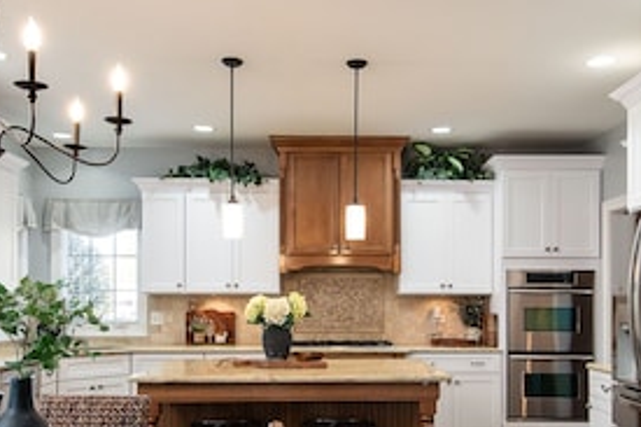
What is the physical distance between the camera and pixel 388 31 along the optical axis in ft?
12.6

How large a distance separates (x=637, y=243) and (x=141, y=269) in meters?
4.13

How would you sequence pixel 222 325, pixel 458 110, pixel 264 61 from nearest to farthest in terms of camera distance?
pixel 264 61 → pixel 458 110 → pixel 222 325

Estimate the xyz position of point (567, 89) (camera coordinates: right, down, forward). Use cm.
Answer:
(164, -81, 488)

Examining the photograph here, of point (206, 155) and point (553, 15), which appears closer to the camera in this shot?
point (553, 15)

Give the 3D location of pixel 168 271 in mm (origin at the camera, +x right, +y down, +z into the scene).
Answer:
(-1287, 513, 6203)

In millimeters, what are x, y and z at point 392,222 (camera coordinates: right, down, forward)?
(611, 93, 6080)

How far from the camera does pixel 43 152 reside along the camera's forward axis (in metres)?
6.65

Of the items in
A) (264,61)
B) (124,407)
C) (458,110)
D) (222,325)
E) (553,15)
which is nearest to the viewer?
(124,407)

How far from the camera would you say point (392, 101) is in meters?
5.14

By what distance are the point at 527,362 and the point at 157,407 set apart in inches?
126

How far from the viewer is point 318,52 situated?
4.15 metres

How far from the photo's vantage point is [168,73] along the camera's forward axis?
4.58 metres

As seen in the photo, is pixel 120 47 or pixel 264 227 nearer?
pixel 120 47

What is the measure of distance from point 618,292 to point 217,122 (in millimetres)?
3304

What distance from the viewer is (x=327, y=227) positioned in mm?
6084

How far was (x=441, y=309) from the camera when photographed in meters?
6.39

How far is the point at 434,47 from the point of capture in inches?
160

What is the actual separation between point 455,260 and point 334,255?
40.6 inches

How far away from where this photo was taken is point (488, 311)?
6221mm

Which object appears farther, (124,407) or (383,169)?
(383,169)

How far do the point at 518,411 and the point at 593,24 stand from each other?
126 inches

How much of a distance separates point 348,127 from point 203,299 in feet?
6.69
